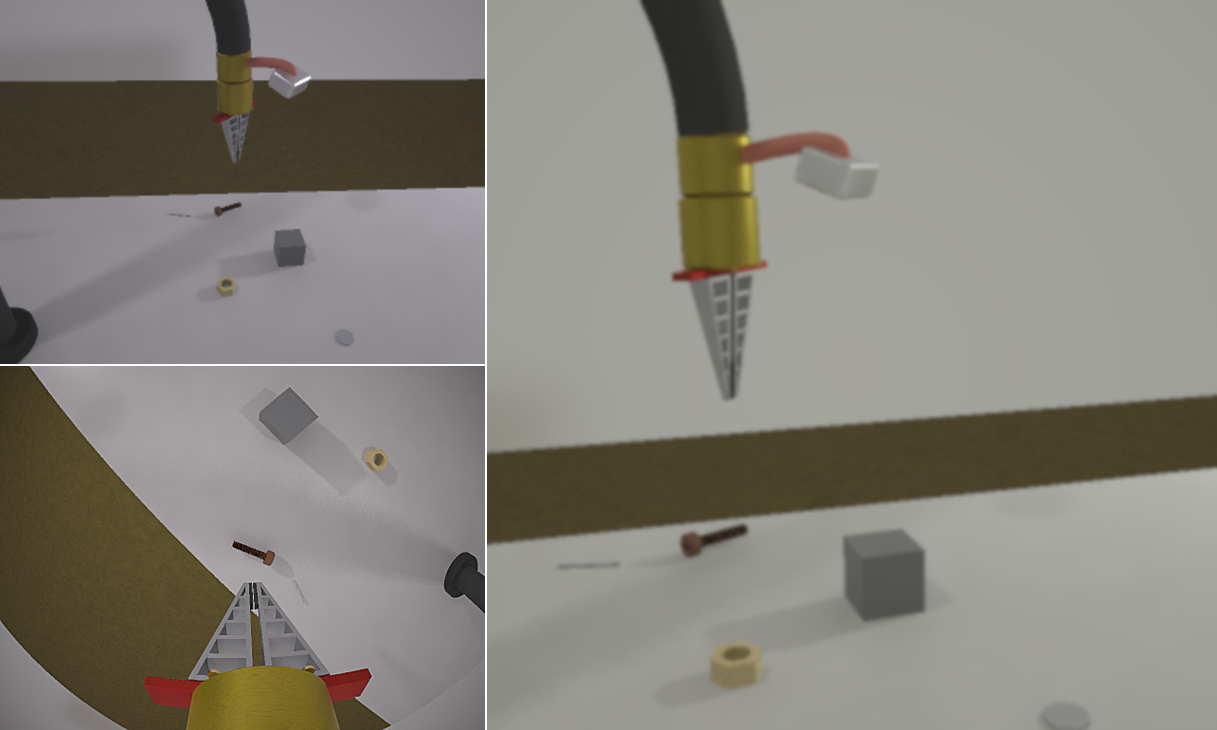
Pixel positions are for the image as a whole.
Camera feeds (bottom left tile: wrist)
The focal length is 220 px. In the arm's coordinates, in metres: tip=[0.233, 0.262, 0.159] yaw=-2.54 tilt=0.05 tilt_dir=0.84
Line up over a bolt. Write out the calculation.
Bolt: pixel (256, 552)
Going straight down, the gripper lands at: (253, 534)
Gap right in the image ≈ 0.002 m
Gap up in the image ≈ -0.020 m
Image right, in the arm's axes = (cos(yaw), sin(yaw)) = (cos(-2.54), sin(-2.54)) = (-0.824, -0.566)
Image up, in the arm's axes = (-sin(yaw), cos(yaw)) = (0.566, -0.824)
Move = gap right × image right + gap up × image up = 0.002 × (-0.824, -0.566) + (-0.020) × (0.566, -0.824) = (-0.013, 0.015) m
Target = tip + move = (0.233, 0.262) + (-0.013, 0.015) = (0.220, 0.277) m
Length of the move = √((-0.013)² + 0.015²) = 0.01985 m
Lined up before the move (within 0.02 m)? 0.01985 < 0.02, so yes
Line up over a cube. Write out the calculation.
Cube: pixel (287, 416)
Going straight down, the gripper lands at: (253, 534)
Gap right in the image ≈ 0.035 m
Gap up in the image ≈ 0.136 m
Image right, in the arm's axes = (cos(yaw), sin(yaw)) = (cos(-2.54), sin(-2.54)) = (-0.824, -0.566)
Image up, in the arm's axes = (-sin(yaw), cos(yaw)) = (0.566, -0.824)
Move = gap right × image right + gap up × image up = 0.035 × (-0.824, -0.566) + 0.136 × (0.566, -0.824) = (0.048, -0.132) m
Target = tip + move = (0.233, 0.262) + (0.048, -0.132) = (0.281, 0.130) m
Length of the move = √(0.048² + (-0.132)²) = 0.140 m
Lined up before the move (within 0.02 m)? 0.140 ≥ 0.02, so no
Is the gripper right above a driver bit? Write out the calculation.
Driver bit: pixel (300, 592)
Going straight down, the gripper lands at: (253, 534)
Gap right in the image ≈ 0.065 m
Gap up in the image ≈ -0.085 m
Image right, in the arm's axes = (cos(yaw), sin(yaw)) = (cos(-2.54), sin(-2.54)) = (-0.824, -0.566)
Image up, in the arm's axes = (-sin(yaw), cos(yaw)) = (0.566, -0.824)
Move = gap right × image right + gap up × image up = 0.065 × (-0.824, -0.566) + (-0.085) × (0.566, -0.824) = (-0.102, 0.033) m
Target = tip + move = (0.233, 0.262) + (-0.102, 0.033) = (0.131, 0.295) m
Length of the move = √((-0.102)² + 0.033²) = 0.107 m
Lined up (within 0.02 m)? 0.107 ≥ 0.02, so no
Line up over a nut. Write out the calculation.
Nut: pixel (381, 459)
Going straight down, the gripper lands at: (253, 534)
Gap right in the image ≈ 0.163 m
Gap up in the image ≈ 0.103 m
Image right, in the arm's axes = (cos(yaw), sin(yaw)) = (cos(-2.54), sin(-2.54)) = (-0.824, -0.566)
Image up, in the arm's axes = (-sin(yaw), cos(yaw)) = (0.566, -0.824)
Move = gap right × image right + gap up × image up = 0.163 × (-0.824, -0.566) + 0.103 × (0.566, -0.824) = (-0.076, -0.177) m
Target = tip + move = (0.233, 0.262) + (-0.076, -0.177) = (0.157, 0.085) m
Length of the move = √((-0.076)² + (-0.177)²) = 0.193 m
Lined up before the move (within 0.02 m)? 0.193 ≥ 0.02, so no
